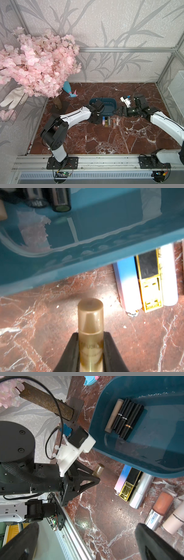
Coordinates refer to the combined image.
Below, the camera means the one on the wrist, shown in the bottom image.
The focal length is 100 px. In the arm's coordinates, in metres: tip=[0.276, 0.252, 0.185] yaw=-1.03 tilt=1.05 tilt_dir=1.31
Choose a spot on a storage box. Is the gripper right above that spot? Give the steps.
Storage box: pixel (181, 465)
Where the gripper would land: (152, 510)
Offset right in the image ~ 0.048 m
Offset up in the image ~ 0.075 m
Image right, in the arm's axes = (cos(yaw), sin(yaw)) = (cos(-1.03), sin(-1.03)) = (0.515, -0.857)
Image up, in the arm's axes = (-sin(yaw), cos(yaw)) = (0.857, 0.515)
Move = offset right * image right + offset up * image up = 0.048 * (0.515, -0.857) + 0.075 * (0.857, 0.515) = (0.089, -0.003) m
New position = tip + move = (0.276, 0.252) + (0.089, -0.003) = (0.365, 0.249) m
Length of the move = sqrt(0.089**2 + (-0.003)**2) = 0.089 m
Lined up (within 0.02 m)? 0.089 >= 0.02, so no
